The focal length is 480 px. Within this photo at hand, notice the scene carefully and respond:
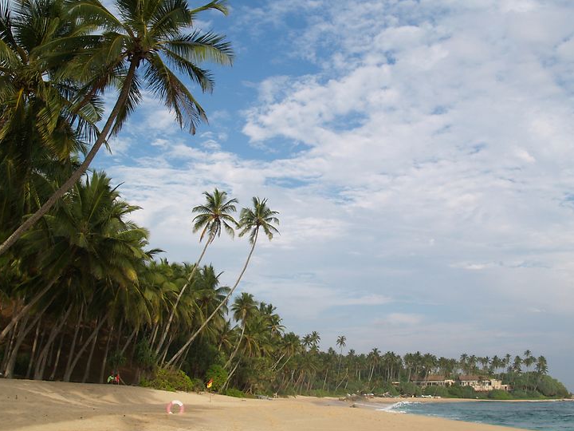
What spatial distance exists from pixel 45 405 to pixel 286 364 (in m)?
65.8

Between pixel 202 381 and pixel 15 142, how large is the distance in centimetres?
3355

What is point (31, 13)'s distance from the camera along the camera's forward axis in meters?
15.7

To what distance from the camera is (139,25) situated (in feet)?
45.2

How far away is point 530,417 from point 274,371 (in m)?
39.8

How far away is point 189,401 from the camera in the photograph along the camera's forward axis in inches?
1118

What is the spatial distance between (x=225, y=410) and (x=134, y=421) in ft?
34.6

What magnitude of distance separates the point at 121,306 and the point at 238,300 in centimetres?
2801

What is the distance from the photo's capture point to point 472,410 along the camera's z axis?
57568 millimetres

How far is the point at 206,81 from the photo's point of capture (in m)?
15.5

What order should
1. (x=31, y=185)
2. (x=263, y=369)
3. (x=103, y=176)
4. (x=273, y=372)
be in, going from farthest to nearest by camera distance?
(x=273, y=372)
(x=263, y=369)
(x=103, y=176)
(x=31, y=185)

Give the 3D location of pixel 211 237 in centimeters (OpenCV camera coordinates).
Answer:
(-584, 172, 3850)

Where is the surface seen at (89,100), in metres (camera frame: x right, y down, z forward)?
(-5.97, -3.49, 15.19)

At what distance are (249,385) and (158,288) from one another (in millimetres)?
34199

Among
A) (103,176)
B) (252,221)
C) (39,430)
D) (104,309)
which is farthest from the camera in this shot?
(252,221)

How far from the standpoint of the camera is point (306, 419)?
73.9ft

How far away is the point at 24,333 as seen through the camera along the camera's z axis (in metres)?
24.0

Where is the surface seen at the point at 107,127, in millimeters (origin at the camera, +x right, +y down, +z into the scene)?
(-4935, -2440, 13767)

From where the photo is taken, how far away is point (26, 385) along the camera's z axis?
1991cm

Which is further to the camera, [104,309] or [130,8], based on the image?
[104,309]

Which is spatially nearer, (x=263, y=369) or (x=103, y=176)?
(x=103, y=176)

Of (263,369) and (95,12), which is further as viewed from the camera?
(263,369)

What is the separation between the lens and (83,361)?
3579 centimetres
